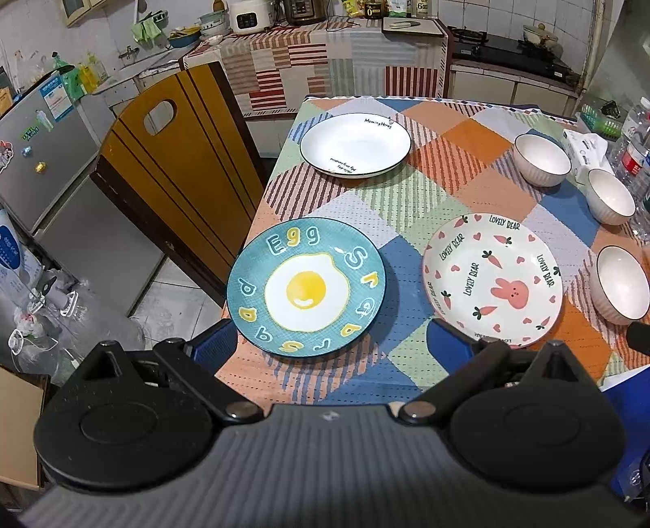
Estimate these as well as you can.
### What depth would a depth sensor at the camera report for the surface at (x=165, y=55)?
1.43 metres

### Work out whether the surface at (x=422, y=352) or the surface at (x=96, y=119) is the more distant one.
the surface at (x=96, y=119)

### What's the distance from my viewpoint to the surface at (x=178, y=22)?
1.38 metres

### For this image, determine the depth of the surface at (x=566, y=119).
0.60 metres

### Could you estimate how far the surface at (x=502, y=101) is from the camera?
1.22 metres

